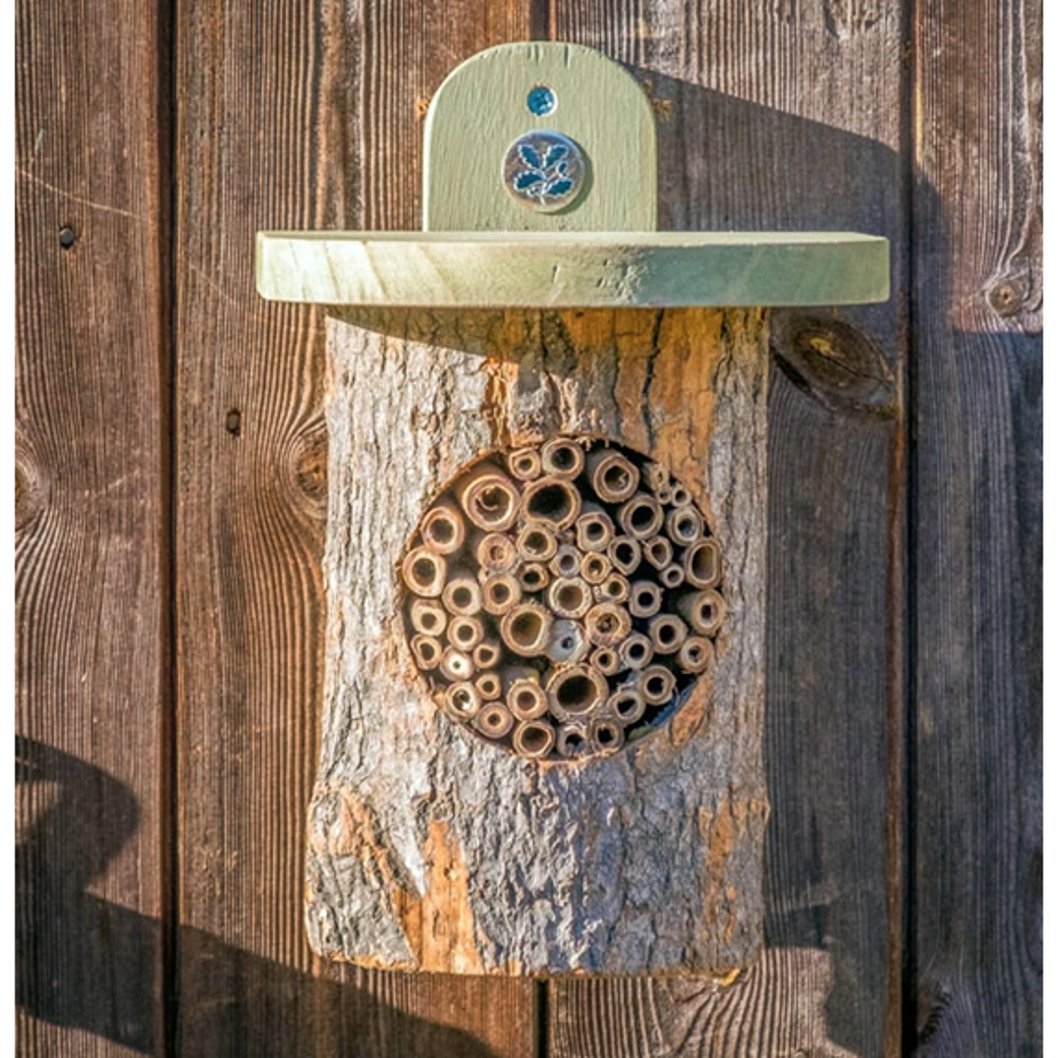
Q: How far back from the lens is the natural log? Answer in a sentence.
A: In camera coordinates, the natural log has a depth of 0.734 m.
Q: Estimate how far from the lens the point at (244, 663) is. Answer in a sentence.
A: The point at (244, 663) lies at roughly 0.851 m from the camera.
Q: Measure how far the natural log located at (476, 800) and the bamboo tube located at (489, 498) are from each other. Answer in a sentence.
A: The 3D distance between the natural log located at (476, 800) and the bamboo tube located at (489, 498) comes to 0.082 m.
Q: Camera distance of the point at (843, 130)? Answer in a sentence.
A: Seen from the camera, the point at (843, 130) lies at a depth of 0.834 m.
Q: Depth estimate for the bundle of hollow tubes, please. Answer in a sentence.
A: From where the picture was taken, the bundle of hollow tubes is about 0.728 m away.
Q: Camera-to-bamboo tube located at (489, 498) range? Answer in a sentence.
A: The bamboo tube located at (489, 498) appears at a camera distance of 0.731 m.
Q: What's the distance from my viewpoint to the point at (398, 529)? Answer in a sentence.
A: From the lens, the point at (398, 529) is about 0.738 m away.
